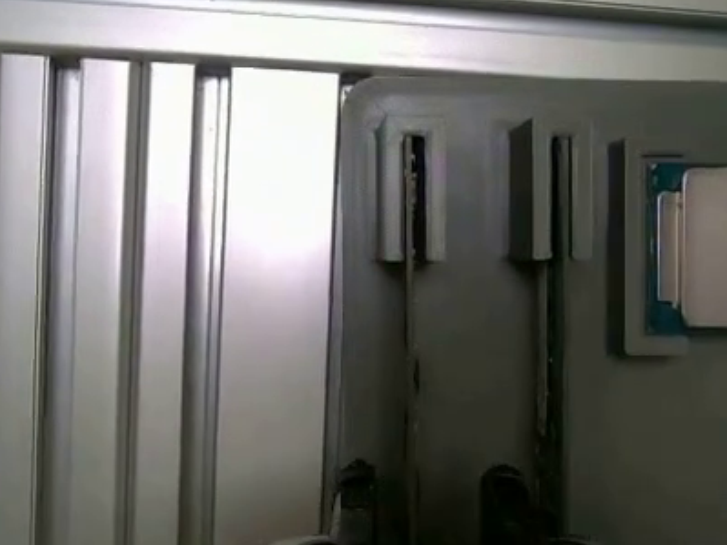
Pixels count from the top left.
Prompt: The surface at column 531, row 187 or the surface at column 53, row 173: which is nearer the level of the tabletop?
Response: The surface at column 53, row 173

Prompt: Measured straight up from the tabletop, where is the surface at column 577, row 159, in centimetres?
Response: 3.0 centimetres

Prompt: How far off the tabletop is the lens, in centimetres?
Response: 20.1 centimetres

